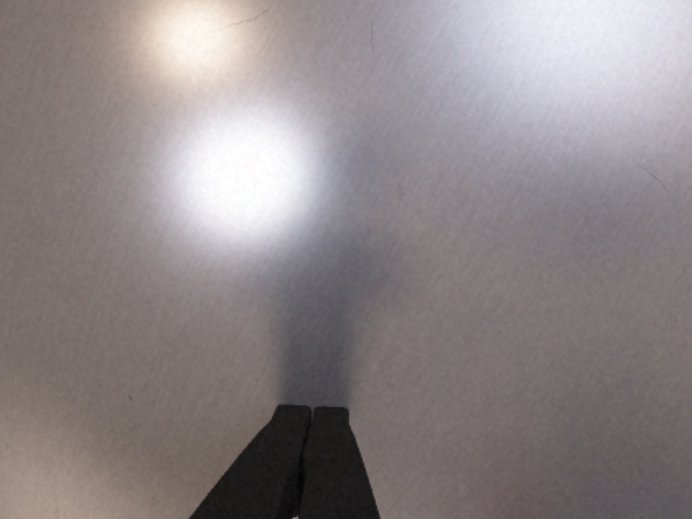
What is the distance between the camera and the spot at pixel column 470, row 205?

118 mm

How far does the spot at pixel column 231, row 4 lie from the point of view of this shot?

106 mm

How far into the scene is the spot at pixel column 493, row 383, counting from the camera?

129 mm

